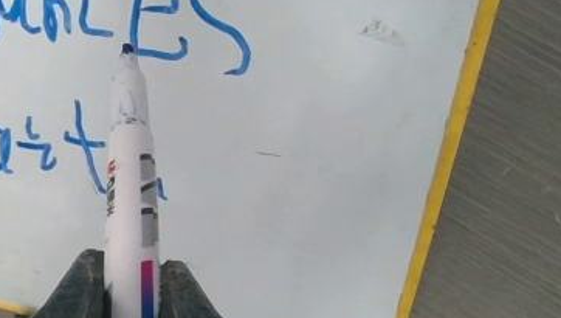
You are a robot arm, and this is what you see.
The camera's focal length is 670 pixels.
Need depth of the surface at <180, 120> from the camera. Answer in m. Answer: The depth is 0.282 m.
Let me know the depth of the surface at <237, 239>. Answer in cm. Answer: Roughly 32.7 cm from the viewpoint.
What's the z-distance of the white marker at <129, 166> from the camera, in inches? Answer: About 5.1 in from the camera.
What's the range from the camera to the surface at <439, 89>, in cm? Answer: 25.1 cm from the camera.
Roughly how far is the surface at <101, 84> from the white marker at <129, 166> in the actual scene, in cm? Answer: Approximately 15.7 cm.
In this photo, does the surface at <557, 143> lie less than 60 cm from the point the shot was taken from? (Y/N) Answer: Y.
